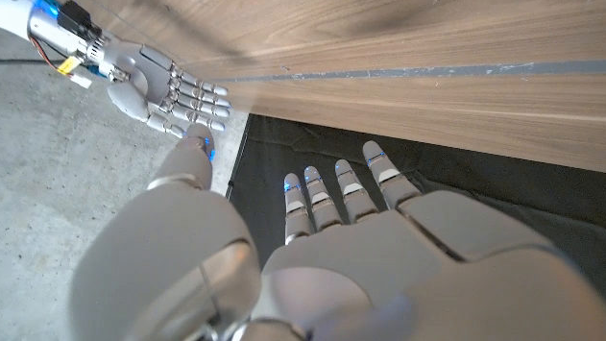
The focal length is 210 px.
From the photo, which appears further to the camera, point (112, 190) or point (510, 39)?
point (112, 190)

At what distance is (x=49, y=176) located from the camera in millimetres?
662

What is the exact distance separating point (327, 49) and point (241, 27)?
0.523ft

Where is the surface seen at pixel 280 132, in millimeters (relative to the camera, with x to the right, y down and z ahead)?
(-93, -147, 896)

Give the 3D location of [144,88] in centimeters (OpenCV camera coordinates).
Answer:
(-26.5, -12.5, 35.5)

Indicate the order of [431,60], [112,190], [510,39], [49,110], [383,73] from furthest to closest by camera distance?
[112,190]
[49,110]
[383,73]
[431,60]
[510,39]

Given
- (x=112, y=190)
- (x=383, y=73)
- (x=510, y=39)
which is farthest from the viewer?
(x=112, y=190)

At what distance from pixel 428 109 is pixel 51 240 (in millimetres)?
1149

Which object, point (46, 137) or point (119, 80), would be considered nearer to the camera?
point (119, 80)

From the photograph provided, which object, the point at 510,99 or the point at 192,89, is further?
the point at 192,89

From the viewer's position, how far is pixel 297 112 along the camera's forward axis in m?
0.710

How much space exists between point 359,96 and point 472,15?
24.1 centimetres

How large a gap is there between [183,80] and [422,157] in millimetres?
569

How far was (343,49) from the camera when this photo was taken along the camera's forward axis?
13.00 inches

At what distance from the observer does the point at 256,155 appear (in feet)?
3.141

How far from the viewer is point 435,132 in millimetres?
459

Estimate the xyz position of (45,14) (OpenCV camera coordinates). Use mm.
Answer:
(-331, -183, 273)

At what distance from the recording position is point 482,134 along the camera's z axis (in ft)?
1.316

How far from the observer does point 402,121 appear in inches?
18.71

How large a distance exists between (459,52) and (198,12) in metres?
0.414

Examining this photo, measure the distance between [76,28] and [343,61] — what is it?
37.5 cm

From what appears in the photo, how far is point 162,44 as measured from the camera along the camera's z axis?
1.970ft

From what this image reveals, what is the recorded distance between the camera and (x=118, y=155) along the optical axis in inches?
30.50
